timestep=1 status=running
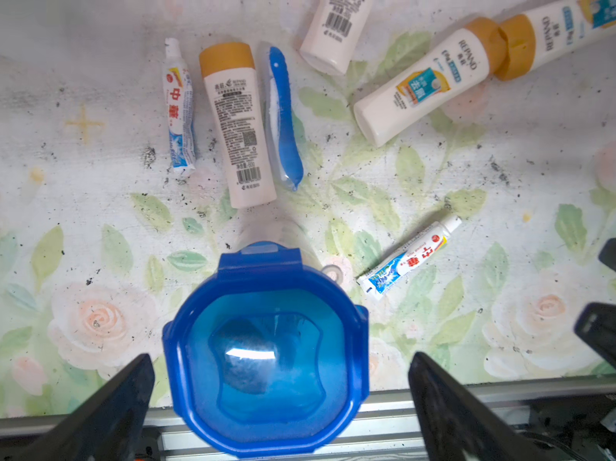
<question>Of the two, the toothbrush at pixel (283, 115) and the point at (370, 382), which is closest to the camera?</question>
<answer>The toothbrush at pixel (283, 115).</answer>
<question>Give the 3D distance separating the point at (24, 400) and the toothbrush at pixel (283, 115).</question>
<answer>375 millimetres.</answer>
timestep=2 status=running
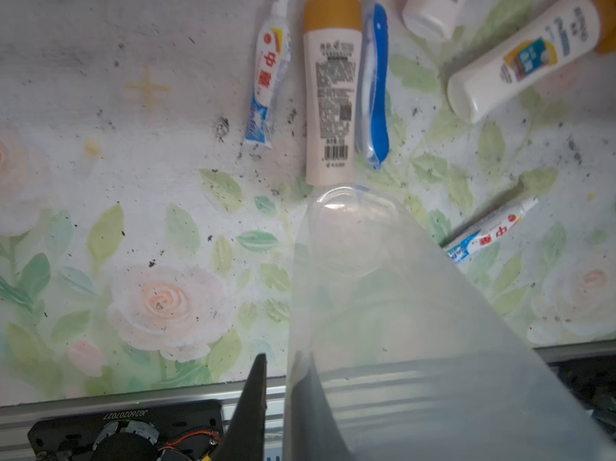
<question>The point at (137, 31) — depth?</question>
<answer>170 millimetres.</answer>
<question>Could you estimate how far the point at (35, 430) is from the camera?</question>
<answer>243 millimetres.</answer>
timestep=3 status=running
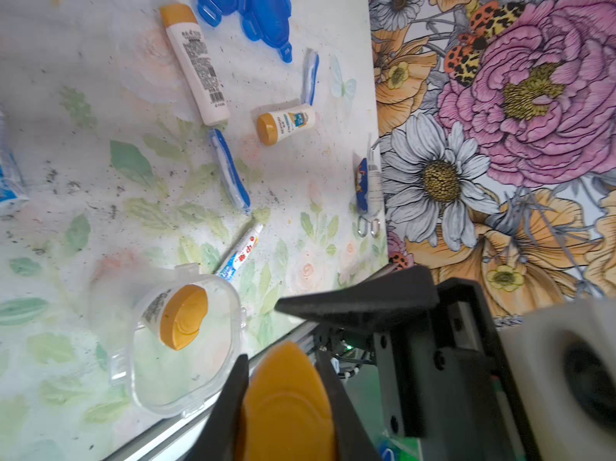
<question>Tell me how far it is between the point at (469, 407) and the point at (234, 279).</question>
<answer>287 millimetres.</answer>
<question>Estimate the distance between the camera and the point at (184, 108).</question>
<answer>291 millimetres.</answer>
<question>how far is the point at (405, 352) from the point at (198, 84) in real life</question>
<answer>314 millimetres.</answer>
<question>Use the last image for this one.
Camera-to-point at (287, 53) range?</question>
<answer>422 millimetres.</answer>
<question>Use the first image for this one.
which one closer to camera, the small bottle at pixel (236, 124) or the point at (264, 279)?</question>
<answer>The point at (264, 279).</answer>
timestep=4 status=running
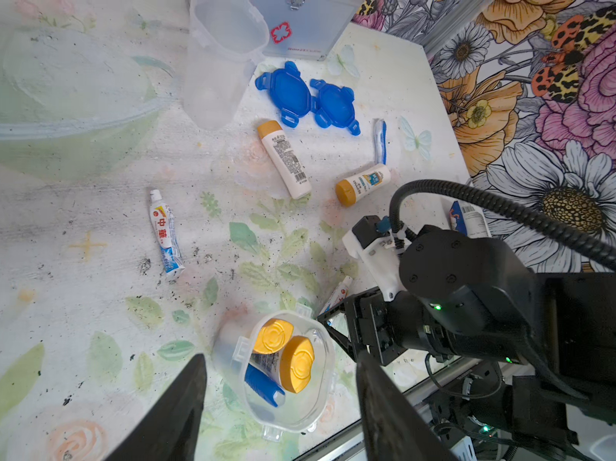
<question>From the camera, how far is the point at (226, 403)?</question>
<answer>290 millimetres.</answer>
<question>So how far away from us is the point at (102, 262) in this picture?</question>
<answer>259 millimetres.</answer>
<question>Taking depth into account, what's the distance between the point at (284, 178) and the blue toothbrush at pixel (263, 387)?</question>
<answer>258 millimetres.</answer>
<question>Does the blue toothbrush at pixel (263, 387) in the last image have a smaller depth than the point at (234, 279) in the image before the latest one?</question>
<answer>Yes.</answer>
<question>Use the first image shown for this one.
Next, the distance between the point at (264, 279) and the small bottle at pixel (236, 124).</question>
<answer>143 millimetres.</answer>
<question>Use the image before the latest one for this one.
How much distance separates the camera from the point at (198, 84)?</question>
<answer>281 millimetres.</answer>
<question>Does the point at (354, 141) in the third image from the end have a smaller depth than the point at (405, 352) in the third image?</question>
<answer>No.</answer>
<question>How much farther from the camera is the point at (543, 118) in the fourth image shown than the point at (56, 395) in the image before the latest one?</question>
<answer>414 millimetres.</answer>
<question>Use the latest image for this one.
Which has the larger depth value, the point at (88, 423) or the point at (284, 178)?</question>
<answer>The point at (284, 178).</answer>
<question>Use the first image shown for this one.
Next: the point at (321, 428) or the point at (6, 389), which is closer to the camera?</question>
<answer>The point at (321, 428).</answer>
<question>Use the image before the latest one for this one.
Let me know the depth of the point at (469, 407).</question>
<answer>113 millimetres.</answer>
